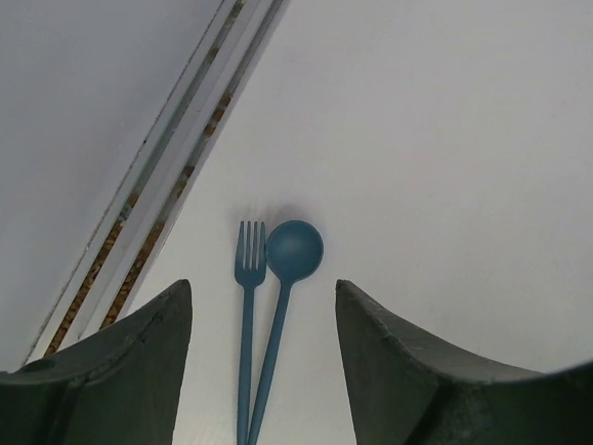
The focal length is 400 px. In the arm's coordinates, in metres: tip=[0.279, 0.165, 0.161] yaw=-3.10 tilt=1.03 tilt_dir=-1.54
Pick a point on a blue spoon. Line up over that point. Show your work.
Blue spoon: at (293, 249)
Where the gripper would land: (261, 297)
Offset right in the image ≈ 0.023 m
Offset up in the image ≈ 0.033 m
Image right, in the arm's axes = (cos(yaw), sin(yaw)) = (cos(-3.10), sin(-3.10)) = (-0.999, -0.042)
Image up, in the arm's axes = (-sin(yaw), cos(yaw)) = (0.042, -0.999)
Move = offset right × image right + offset up × image up = 0.023 × (-0.999, -0.042) + 0.033 × (0.042, -0.999) = (-0.022, -0.034) m
New position = tip + move = (0.279, 0.165) + (-0.022, -0.034) = (0.257, 0.131) m
Length of the move = √((-0.022)² + (-0.034)²) = 0.040 m
Lined up already (within 0.02 m)? 0.040 ≥ 0.02, so no
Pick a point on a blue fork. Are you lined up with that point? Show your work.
Blue fork: at (245, 344)
Where the gripper would land: (261, 297)
Offset right in the image ≈ -0.011 m
Offset up in the image ≈ -0.034 m
Image right, in the arm's axes = (cos(yaw), sin(yaw)) = (cos(-3.10), sin(-3.10)) = (-0.999, -0.042)
Image up, in the arm's axes = (-sin(yaw), cos(yaw)) = (0.042, -0.999)
Move = offset right × image right + offset up × image up = -0.011 × (-0.999, -0.042) + (-0.034) × (0.042, -0.999) = (0.010, 0.034) m
New position = tip + move = (0.279, 0.165) + (0.010, 0.034) = (0.289, 0.199) m
Length of the move = √(0.010² + 0.034²) = 0.035 m
Lined up (within 0.02 m)? 0.035 ≥ 0.02, so no
